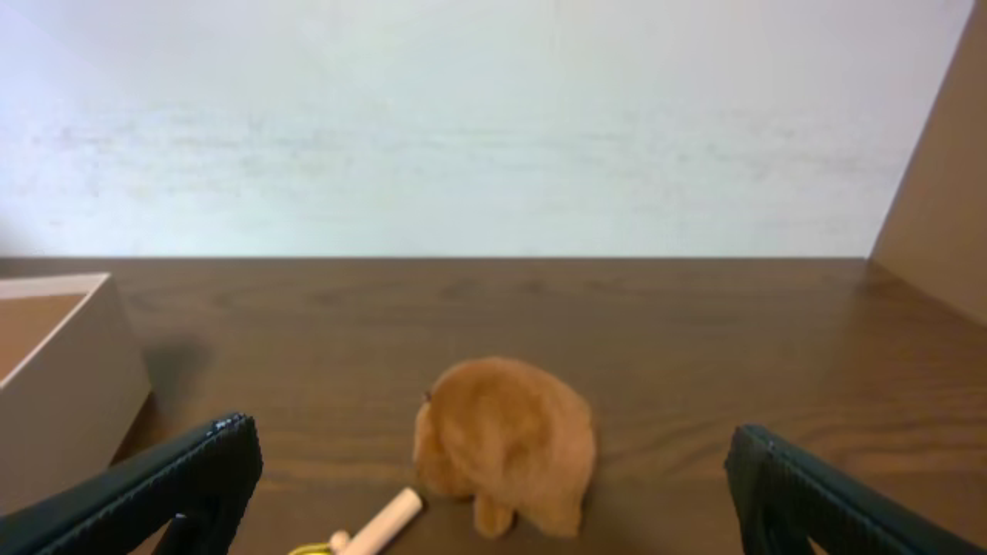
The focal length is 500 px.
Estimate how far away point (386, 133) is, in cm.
56.2
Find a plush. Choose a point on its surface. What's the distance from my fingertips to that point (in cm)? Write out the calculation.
Where the fingertips would meet: pixel (487, 459), depth ≈ 9.5 cm
Plush: pixel (505, 438), depth ≈ 26.5 cm
Forward = object depth − fingertip depth = 26.5 − 9.5 = 17.0 cm
Right of the fingertips ≈ 0.9 cm
Down from the fingertips ≈ 5.1 cm
Total distance = √(forward² + right² + down²) = √(17.0² + 0.9² + 5.1²) = 17.8 cm
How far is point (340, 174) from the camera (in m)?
0.579
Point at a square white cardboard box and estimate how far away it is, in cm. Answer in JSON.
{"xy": [73, 375], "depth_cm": 29.2}
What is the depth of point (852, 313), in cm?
52.5
